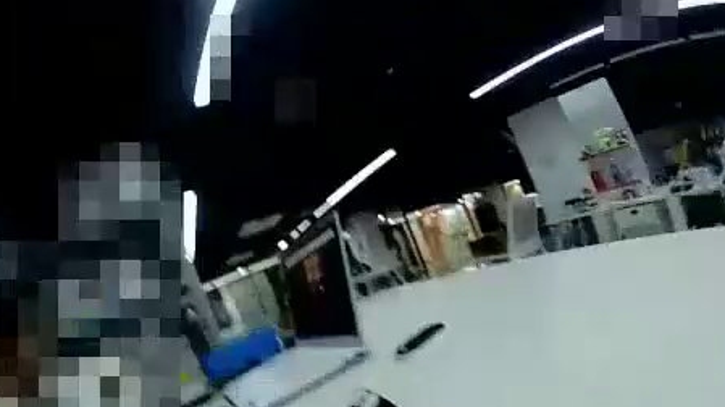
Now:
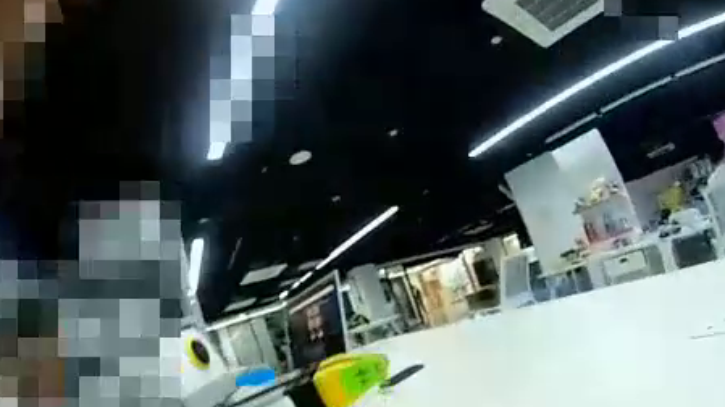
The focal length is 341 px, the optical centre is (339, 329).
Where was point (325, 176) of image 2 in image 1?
[319, 117]
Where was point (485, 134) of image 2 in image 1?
[487, 76]
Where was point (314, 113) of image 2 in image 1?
[305, 57]
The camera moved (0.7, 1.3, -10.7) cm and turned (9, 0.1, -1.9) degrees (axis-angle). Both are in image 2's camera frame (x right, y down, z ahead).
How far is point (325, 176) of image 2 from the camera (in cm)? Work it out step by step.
In image 1: (319, 117)
Lens distortion: too large to triangulate
Estimated depth ≈ 361.1 cm
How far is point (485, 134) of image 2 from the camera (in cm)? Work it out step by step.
In image 1: (487, 76)
Lens distortion: too large to triangulate
Estimated depth ≈ 334.4 cm
